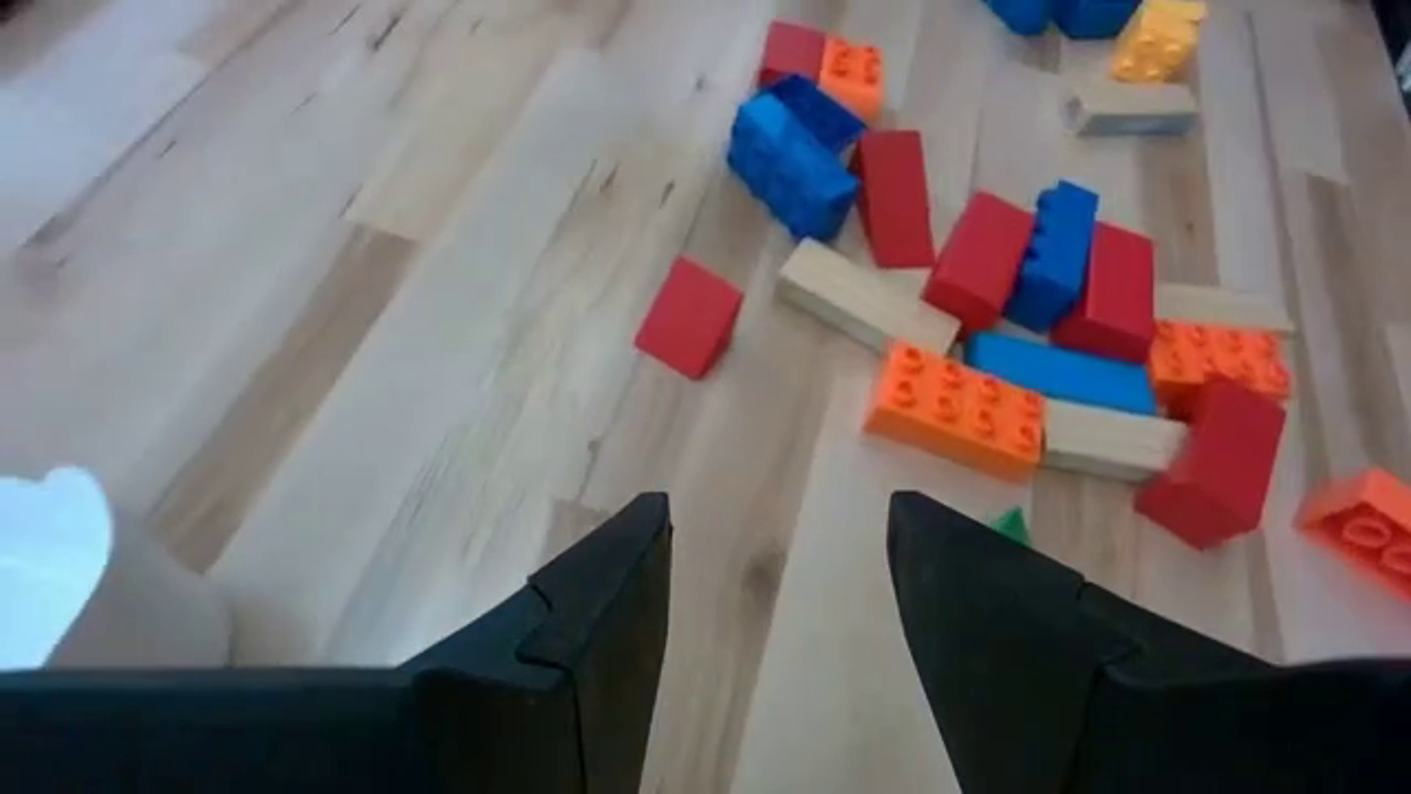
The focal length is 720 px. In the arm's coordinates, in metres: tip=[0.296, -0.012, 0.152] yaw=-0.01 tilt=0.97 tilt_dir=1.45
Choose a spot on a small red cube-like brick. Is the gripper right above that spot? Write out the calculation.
Small red cube-like brick: at (684, 334)
Going straight down, the gripper lands at: (675, 717)
Error right in the image ≈ -0.003 m
Error up in the image ≈ 0.136 m
Image right, in the arm's axes = (cos(yaw), sin(yaw)) = (cos(-0.01), sin(-0.01)) = (1.000, -0.010)
Image up, in the arm's axes = (-sin(yaw), cos(yaw)) = (0.010, 1.000)
Move = error right × image right + error up × image up = -0.003 × (1.000, -0.010) + 0.136 × (0.010, 1.000) = (-0.002, 0.136) m
Goal = tip + move = (0.296, -0.012) + (-0.002, 0.136) = (0.294, 0.124) m
Length of the move = √((-0.002)² + 0.136²) = 0.136 m
Lined up (within 0.02 m)? 0.136 ≥ 0.02, so no
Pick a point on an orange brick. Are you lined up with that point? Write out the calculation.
Orange brick: at (949, 409)
Going straight down, the gripper lands at: (675, 717)
Error right in the image ≈ 0.096 m
Error up in the image ≈ 0.104 m
Image right, in the arm's axes = (cos(yaw), sin(yaw)) = (cos(-0.01), sin(-0.01)) = (1.000, -0.010)
Image up, in the arm's axes = (-sin(yaw), cos(yaw)) = (0.010, 1.000)
Move = error right × image right + error up × image up = 0.096 × (1.000, -0.010) + 0.104 × (0.010, 1.000) = (0.097, 0.103) m
Goal = tip + move = (0.296, -0.012) + (0.097, 0.103) = (0.393, 0.091) m
Length of the move = √(0.097² + 0.103²) = 0.141 m
Lined up (within 0.02 m)? 0.141 ≥ 0.02, so no
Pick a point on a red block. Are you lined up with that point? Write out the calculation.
Red block: at (889, 162)
Going straight down, the gripper lands at: (675, 717)
Error right in the image ≈ 0.087 m
Error up in the image ≈ 0.234 m
Image right, in the arm's axes = (cos(yaw), sin(yaw)) = (cos(-0.01), sin(-0.01)) = (1.000, -0.010)
Image up, in the arm's axes = (-sin(yaw), cos(yaw)) = (0.010, 1.000)
Move = error right × image right + error up × image up = 0.087 × (1.000, -0.010) + 0.234 × (0.010, 1.000) = (0.089, 0.233) m
Goal = tip + move = (0.296, -0.012) + (0.089, 0.233) = (0.385, 0.221) m
Length of the move = √(0.089² + 0.233²) = 0.249 m
Lined up (within 0.02 m)? 0.249 ≥ 0.02, so no
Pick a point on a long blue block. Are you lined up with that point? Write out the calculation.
Long blue block: at (1070, 376)
Going straight down, the gripper lands at: (675, 717)
Error right in the image ≈ 0.156 m
Error up in the image ≈ 0.130 m
Image right, in the arm's axes = (cos(yaw), sin(yaw)) = (cos(-0.01), sin(-0.01)) = (1.000, -0.010)
Image up, in the arm's axes = (-sin(yaw), cos(yaw)) = (0.010, 1.000)
Move = error right × image right + error up × image up = 0.156 × (1.000, -0.010) + 0.130 × (0.010, 1.000) = (0.157, 0.128) m
Goal = tip + move = (0.296, -0.012) + (0.157, 0.128) = (0.453, 0.116) m
Length of the move = √(0.157² + 0.128²) = 0.203 m
Lined up (within 0.02 m)? 0.203 ≥ 0.02, so no
